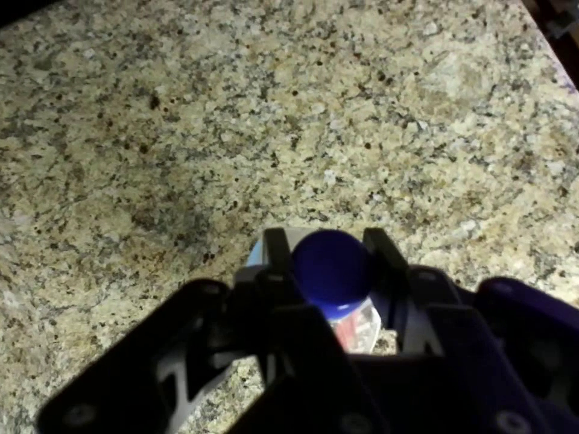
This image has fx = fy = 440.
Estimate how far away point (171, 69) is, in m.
0.381
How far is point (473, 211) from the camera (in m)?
0.346
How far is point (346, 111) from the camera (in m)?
0.365
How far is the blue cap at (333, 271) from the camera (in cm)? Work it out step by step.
Actual span ≈ 2.9 cm
Edge pixels: (309, 235), (357, 306)
Span in the image = √((357 − 309)² + (306 − 235)²) = 86 px
Distance from the camera = focal length × actual span / span in the image = 440 × 2.9 / 86 = 14.8 cm
